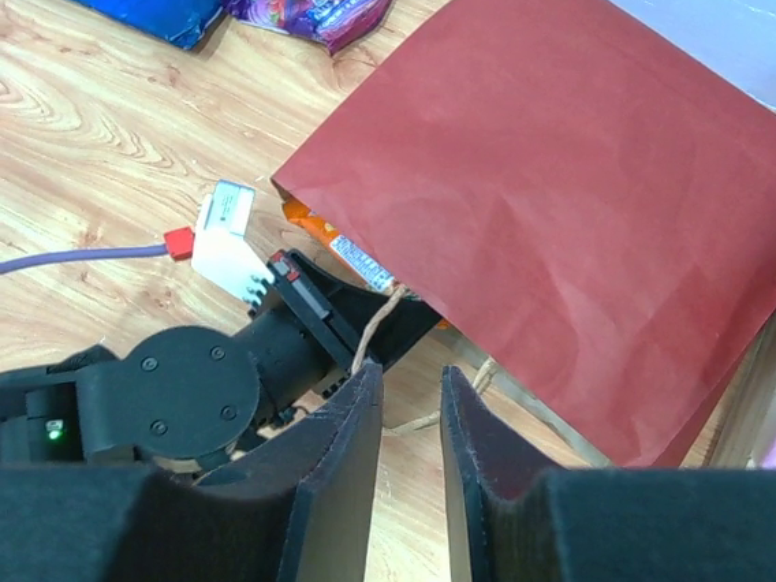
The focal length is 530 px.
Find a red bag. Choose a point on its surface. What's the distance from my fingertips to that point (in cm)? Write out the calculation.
Where the fingertips would meet: at (410, 379), depth ~ 14.9 cm
Red bag: at (599, 209), depth ~ 33.3 cm
Forward = object depth - fingertip depth = 33.3 - 14.9 = 18.4 cm
Right of the fingertips ~ 11.0 cm
Down from the fingertips ~ -8.2 cm
Distance = sqrt(forward**2 + right**2 + down**2) = sqrt(18.4**2 + 11.0**2 + (-8.2)**2) = 23.0 cm
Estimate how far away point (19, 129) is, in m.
0.50
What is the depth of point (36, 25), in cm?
52.5
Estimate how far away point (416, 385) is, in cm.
43.6
